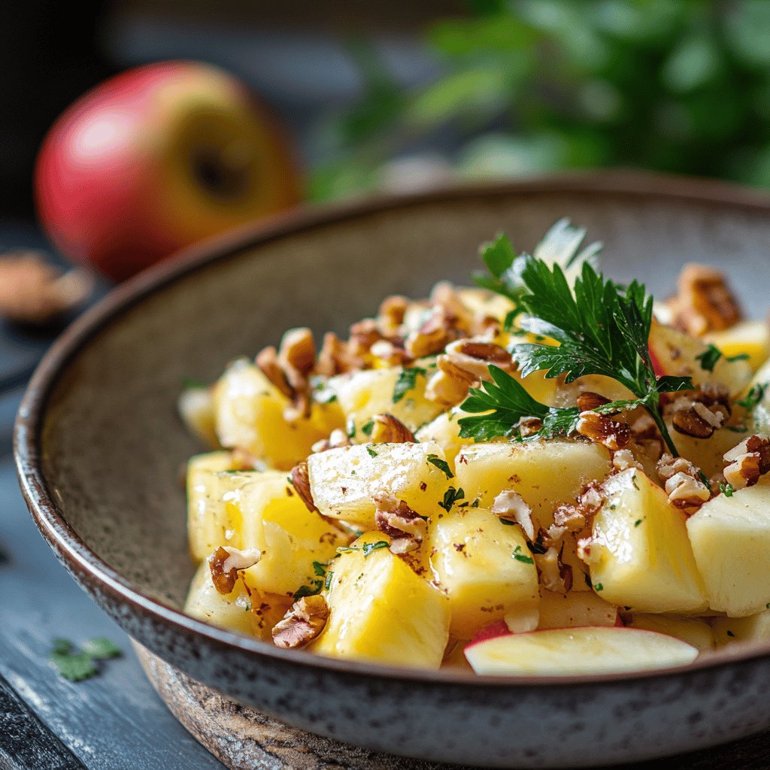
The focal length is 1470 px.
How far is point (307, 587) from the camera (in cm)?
29.9
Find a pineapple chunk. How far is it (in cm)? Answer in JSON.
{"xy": [532, 472], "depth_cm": 29.1}
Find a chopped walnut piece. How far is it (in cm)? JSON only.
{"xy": [704, 301], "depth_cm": 37.5}
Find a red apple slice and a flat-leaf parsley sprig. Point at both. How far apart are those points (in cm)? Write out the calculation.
Red apple slice: at (578, 651), depth ≈ 26.8 cm
Flat-leaf parsley sprig: at (579, 352), depth ≈ 30.6 cm
Offset in the image plane ≈ 5.6 cm
Depth offset = 30.6 − 26.8 = 3.8 cm
Straight-line distance = √(offset in the image plane² + depth offset²) = √(5.6² + 3.8²) = 6.8 cm
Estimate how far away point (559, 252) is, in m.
0.35
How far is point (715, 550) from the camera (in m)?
0.28
